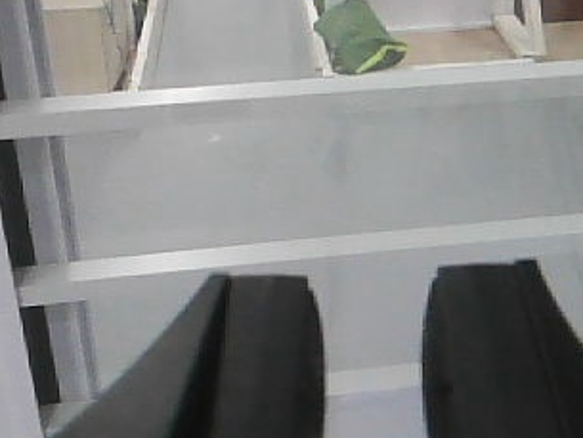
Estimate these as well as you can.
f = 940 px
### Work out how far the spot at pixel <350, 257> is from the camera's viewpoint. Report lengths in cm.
37.6 cm.

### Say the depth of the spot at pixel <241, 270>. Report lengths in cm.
36.6 cm.

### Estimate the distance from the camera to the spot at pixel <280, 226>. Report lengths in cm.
37.8 cm.

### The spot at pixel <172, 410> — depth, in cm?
8.9 cm.

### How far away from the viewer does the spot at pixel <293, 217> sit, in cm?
38.0 cm.

